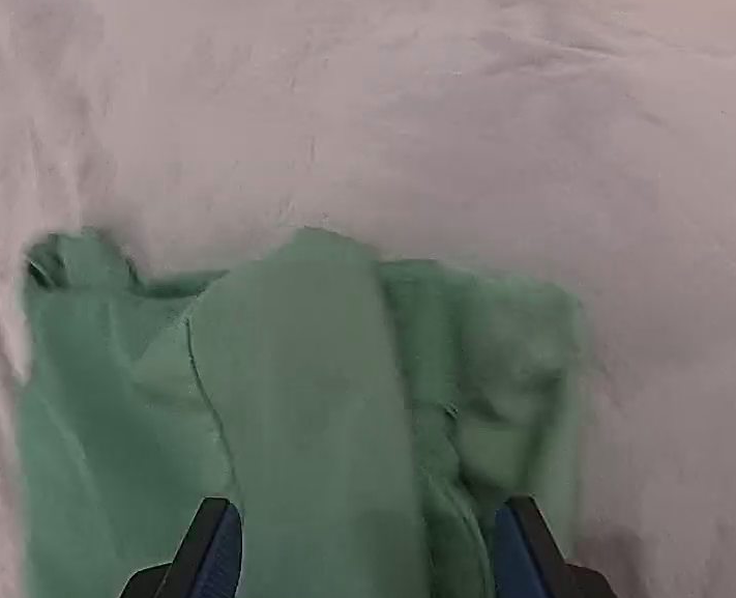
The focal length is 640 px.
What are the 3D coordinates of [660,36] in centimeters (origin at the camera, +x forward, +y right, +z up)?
(16.0, 8.4, 7.7)

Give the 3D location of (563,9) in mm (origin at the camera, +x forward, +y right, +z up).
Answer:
(179, 61, 91)

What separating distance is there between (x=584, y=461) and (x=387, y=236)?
0.094 metres

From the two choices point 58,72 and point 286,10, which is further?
point 58,72

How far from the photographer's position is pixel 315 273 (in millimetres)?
191

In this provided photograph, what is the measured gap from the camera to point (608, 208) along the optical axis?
0.538 feet

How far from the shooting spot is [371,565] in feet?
0.500

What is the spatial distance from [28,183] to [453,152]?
33.4cm

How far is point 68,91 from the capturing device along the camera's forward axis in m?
0.378

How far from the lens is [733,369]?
0.137 metres

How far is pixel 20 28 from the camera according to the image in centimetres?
48.3

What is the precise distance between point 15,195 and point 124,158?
164 mm

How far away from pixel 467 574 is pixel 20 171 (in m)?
0.418

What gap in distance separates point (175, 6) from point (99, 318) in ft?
0.591

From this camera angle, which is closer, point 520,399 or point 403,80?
point 520,399

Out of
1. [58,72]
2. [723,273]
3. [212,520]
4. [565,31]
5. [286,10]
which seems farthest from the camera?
[58,72]

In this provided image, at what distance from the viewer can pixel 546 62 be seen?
181 millimetres

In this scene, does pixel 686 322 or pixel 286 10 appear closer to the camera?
pixel 686 322

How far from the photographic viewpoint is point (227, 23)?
0.277 m

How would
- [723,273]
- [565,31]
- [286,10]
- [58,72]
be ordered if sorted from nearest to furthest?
[723,273] → [565,31] → [286,10] → [58,72]

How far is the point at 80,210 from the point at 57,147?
0.072m

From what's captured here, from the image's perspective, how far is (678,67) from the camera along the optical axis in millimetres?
156

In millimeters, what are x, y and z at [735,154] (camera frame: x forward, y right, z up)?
(144, 95, 39)
